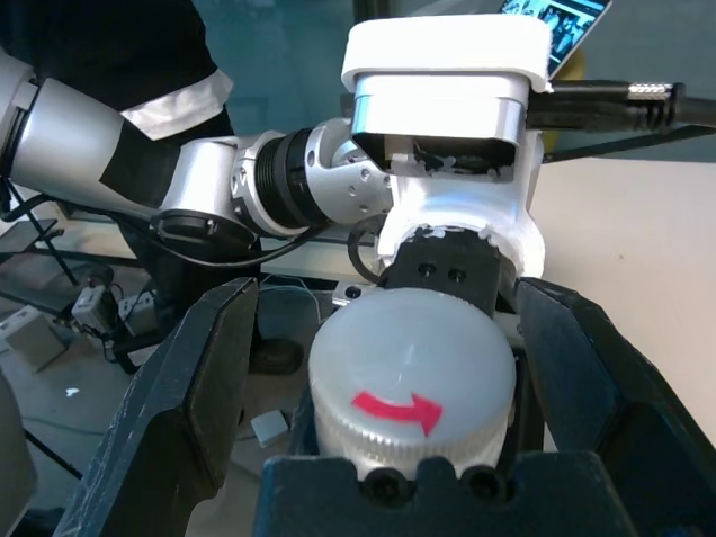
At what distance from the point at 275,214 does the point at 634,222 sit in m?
0.43

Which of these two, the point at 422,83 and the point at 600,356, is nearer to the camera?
the point at 600,356

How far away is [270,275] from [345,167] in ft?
4.03

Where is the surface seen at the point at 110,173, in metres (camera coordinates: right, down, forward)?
(-0.158, -0.060, 0.277)

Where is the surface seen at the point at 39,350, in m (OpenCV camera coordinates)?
(-0.927, 0.239, 1.256)

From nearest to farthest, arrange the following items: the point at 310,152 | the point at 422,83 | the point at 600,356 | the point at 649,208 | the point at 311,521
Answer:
the point at 311,521
the point at 600,356
the point at 422,83
the point at 310,152
the point at 649,208

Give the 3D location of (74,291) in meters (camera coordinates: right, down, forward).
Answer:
(-0.929, 0.074, 1.418)

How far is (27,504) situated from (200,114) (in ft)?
1.91

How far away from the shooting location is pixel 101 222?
1.57 metres

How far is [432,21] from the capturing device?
6.23 inches

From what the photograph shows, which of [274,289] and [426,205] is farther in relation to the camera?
[274,289]

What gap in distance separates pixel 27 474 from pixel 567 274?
1.559 ft

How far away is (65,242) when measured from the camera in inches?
59.45

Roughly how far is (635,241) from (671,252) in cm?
3.5

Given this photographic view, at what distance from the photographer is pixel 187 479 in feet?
0.27

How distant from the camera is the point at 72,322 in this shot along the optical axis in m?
1.30

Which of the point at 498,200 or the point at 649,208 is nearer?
the point at 498,200

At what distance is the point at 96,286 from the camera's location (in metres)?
1.26

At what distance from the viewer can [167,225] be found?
0.980 ft

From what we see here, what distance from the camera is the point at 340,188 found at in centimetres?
26.5

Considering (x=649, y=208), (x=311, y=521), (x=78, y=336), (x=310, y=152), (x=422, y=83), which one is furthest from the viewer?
(x=78, y=336)

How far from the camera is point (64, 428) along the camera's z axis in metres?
1.14

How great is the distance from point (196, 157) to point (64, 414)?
119.8 cm
